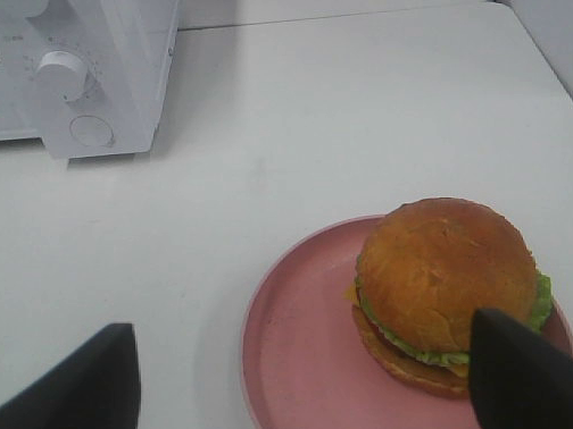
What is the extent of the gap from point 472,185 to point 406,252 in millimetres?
188

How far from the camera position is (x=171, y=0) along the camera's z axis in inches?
25.46

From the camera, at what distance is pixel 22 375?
38.9cm

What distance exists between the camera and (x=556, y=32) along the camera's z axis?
1.850ft

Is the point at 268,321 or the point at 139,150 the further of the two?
the point at 139,150

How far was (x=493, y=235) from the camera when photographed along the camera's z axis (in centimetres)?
31.5

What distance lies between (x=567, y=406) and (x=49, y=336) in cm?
39.2

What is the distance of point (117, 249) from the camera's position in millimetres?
458

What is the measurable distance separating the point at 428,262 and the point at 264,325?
0.418 feet

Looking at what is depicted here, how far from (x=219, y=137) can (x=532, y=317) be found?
1.065ft

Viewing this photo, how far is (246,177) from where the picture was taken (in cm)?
50.5

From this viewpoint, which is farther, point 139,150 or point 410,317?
point 139,150

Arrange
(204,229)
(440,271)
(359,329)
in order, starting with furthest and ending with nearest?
(204,229) > (359,329) > (440,271)

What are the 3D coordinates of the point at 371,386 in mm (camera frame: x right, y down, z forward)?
(52, 106, 351)

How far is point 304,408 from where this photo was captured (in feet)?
1.130

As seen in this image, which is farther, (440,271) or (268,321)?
(268,321)

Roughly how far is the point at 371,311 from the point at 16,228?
0.315 m

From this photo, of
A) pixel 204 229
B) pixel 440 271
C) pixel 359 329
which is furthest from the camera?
pixel 204 229

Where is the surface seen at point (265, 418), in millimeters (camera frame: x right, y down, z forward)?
(-12, 119, 335)

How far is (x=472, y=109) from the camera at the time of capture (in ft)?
1.801

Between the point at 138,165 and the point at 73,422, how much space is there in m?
0.462

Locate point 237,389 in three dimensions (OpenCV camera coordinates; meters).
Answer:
(-0.032, 0.112, 0.367)

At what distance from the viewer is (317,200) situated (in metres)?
0.479
